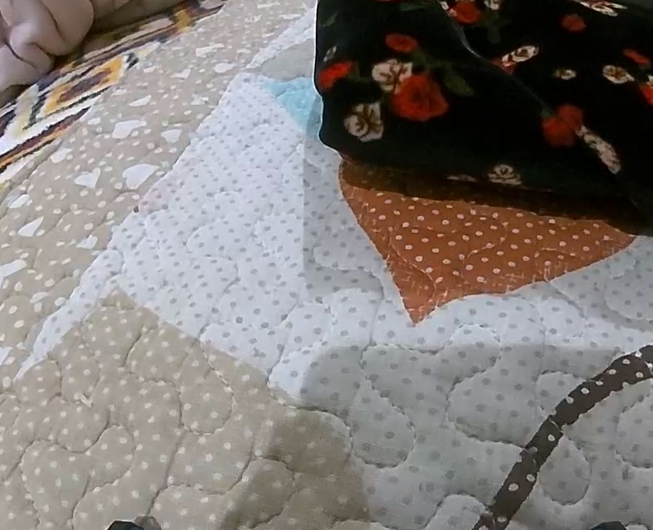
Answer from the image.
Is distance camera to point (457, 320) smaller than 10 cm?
no
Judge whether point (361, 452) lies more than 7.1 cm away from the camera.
yes
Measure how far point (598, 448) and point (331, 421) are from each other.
6.5 cm
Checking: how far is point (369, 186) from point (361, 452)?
9.9 cm
